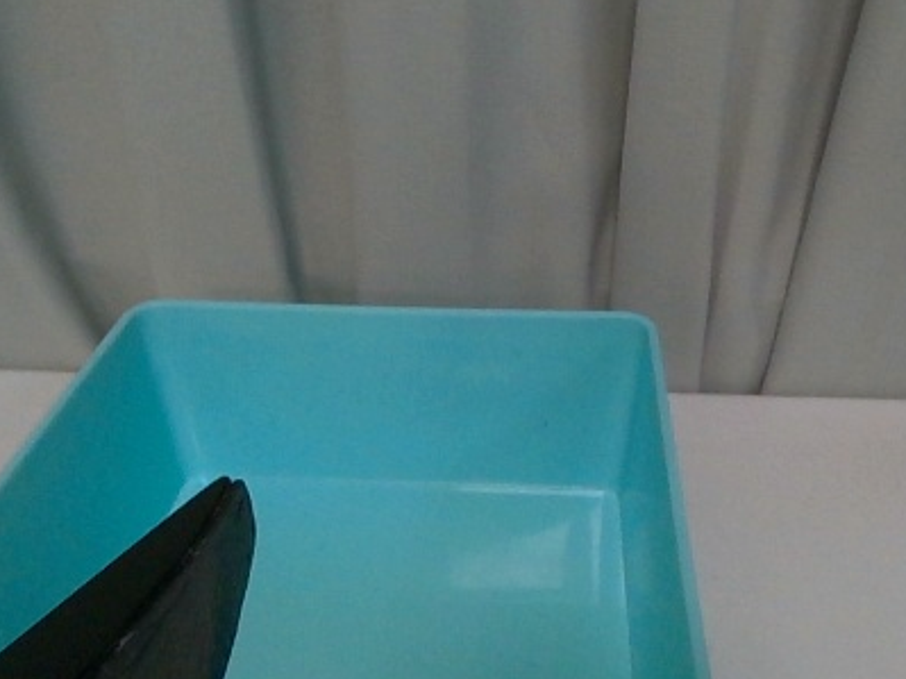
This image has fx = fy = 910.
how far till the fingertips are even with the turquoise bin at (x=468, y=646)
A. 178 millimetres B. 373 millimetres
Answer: A. 178 millimetres
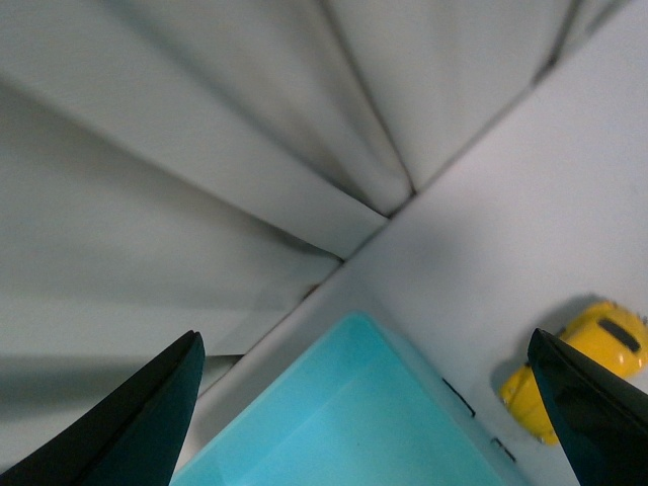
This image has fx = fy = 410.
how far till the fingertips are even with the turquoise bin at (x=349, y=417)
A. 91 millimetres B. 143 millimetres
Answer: B. 143 millimetres
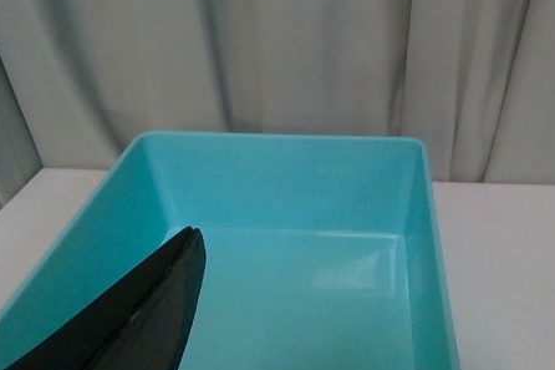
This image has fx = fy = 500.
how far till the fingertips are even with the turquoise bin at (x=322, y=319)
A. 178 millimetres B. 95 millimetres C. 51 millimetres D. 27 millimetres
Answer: A. 178 millimetres
